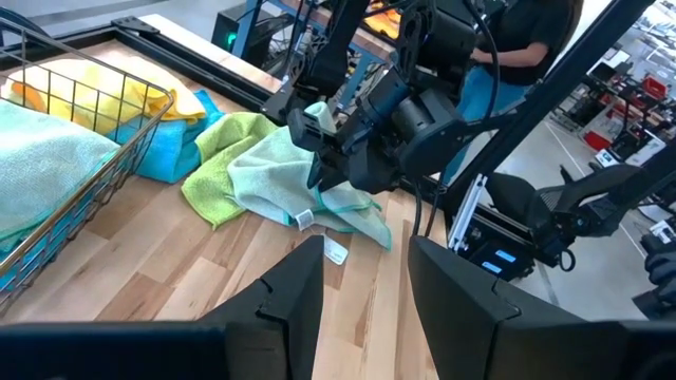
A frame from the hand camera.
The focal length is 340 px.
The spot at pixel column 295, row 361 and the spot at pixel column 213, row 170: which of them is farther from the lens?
The spot at pixel column 213, row 170
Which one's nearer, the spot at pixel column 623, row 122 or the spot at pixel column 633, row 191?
The spot at pixel column 633, row 191
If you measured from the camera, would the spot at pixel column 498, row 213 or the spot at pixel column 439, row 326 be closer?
The spot at pixel column 439, row 326
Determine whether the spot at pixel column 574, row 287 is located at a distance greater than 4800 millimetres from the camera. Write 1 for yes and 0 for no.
0
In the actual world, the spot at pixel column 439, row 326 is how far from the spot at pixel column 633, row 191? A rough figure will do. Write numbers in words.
Seven hundred sixty-five millimetres
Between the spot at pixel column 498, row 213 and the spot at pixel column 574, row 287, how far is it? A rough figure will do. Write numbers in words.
Two thousand two hundred fifty-eight millimetres
